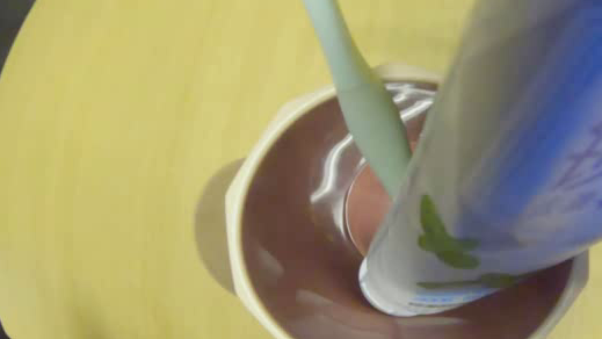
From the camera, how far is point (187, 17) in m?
0.270

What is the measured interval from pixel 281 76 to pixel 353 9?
0.067 metres

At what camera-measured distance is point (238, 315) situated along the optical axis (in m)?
0.219

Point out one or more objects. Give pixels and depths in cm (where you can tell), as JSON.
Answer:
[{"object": "cup", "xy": [298, 291]}, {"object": "round brown coaster", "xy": [212, 222], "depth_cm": 23.2}]

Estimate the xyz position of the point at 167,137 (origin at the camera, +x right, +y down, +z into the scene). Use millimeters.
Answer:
(-98, -23, 255)

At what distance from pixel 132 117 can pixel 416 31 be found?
0.222m

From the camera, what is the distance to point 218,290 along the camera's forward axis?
0.226 metres

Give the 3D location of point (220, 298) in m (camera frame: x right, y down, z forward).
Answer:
(-0.057, 0.093, 0.225)

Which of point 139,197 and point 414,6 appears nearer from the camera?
point 414,6

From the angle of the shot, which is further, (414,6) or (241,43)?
(241,43)

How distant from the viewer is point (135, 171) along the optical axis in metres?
0.263

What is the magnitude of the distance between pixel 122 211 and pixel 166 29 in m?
0.163

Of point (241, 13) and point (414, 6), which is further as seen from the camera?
point (241, 13)

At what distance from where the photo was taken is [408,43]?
203 mm

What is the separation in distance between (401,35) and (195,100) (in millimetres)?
147

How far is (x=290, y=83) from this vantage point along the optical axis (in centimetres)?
22.6

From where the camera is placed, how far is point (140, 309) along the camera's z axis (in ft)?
0.813

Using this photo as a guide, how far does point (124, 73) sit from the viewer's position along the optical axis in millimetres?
285
